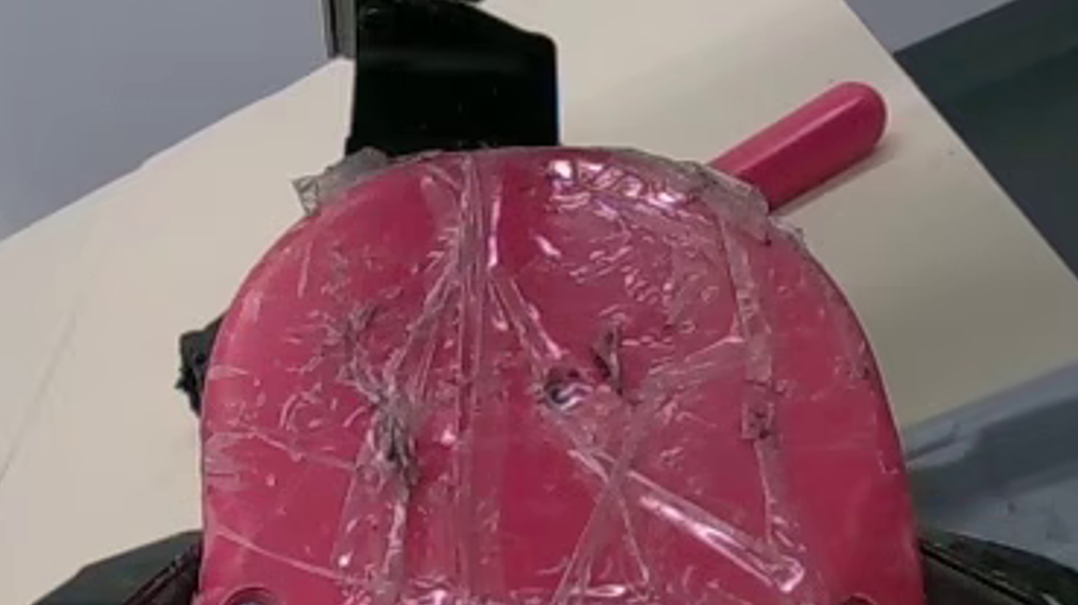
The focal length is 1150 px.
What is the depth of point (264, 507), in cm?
8.9
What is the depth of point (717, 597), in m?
0.084
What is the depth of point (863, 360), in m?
0.094
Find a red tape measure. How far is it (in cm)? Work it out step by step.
Pixel: (541, 507)
Edges: (203, 497), (899, 441)
Span in pixels = √((899 - 203)² + (497 - 441)²) = 698 px
Physical span ≈ 5.5 cm
Depth = focal length × physical span / span in pixels = 1150 × 5.5 / 698 = 9.1 cm
